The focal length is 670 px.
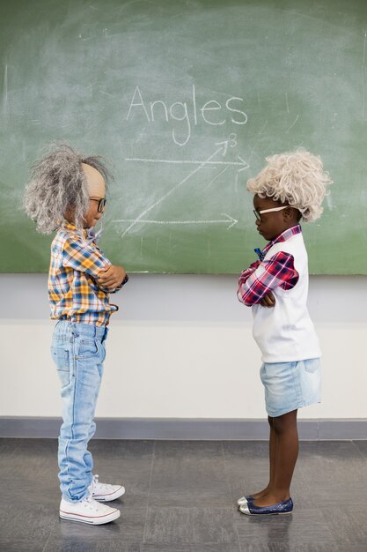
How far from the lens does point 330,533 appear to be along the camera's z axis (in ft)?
7.72

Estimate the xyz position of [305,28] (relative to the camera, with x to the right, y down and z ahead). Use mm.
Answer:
(583, -1176, 3170)

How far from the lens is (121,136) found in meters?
3.21

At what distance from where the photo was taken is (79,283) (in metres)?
2.38

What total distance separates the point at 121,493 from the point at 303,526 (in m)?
0.72

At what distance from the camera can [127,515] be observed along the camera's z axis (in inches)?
98.2

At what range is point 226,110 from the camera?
3203 mm

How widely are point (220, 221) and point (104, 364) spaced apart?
3.09ft

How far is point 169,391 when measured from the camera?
3428 millimetres

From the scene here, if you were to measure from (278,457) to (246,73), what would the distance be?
1.79 meters

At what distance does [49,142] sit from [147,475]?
5.30 feet

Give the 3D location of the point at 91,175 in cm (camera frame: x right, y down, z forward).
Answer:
(-34, -37, 244)

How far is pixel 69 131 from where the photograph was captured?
3199 mm

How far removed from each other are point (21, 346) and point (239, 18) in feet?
6.40

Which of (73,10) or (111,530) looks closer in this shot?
(111,530)

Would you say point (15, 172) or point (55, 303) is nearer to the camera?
point (55, 303)

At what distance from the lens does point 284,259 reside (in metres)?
2.33

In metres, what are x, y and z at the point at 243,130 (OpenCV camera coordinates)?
(0.29, -0.70, 3.21)

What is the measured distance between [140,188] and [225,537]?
1649mm

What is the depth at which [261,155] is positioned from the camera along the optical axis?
3.22 metres
